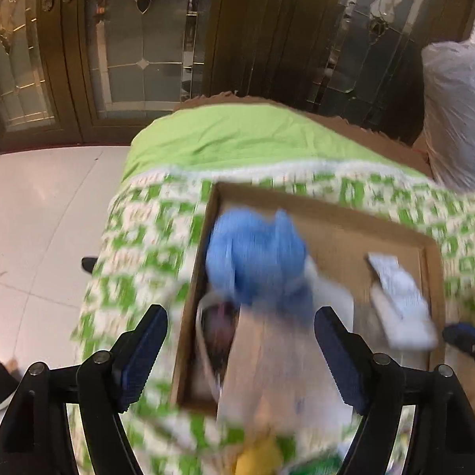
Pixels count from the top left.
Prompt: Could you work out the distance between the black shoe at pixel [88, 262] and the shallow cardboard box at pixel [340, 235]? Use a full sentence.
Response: The vector from the black shoe at pixel [88, 262] to the shallow cardboard box at pixel [340, 235] has a length of 73.0 cm.

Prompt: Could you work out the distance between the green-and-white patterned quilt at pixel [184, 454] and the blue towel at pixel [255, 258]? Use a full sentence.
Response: The vector from the green-and-white patterned quilt at pixel [184, 454] to the blue towel at pixel [255, 258] has a length of 17.3 cm.

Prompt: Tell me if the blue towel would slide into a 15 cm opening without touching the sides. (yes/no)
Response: yes

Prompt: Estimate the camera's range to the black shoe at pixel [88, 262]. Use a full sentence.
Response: The black shoe at pixel [88, 262] lies at roughly 67.1 cm from the camera.

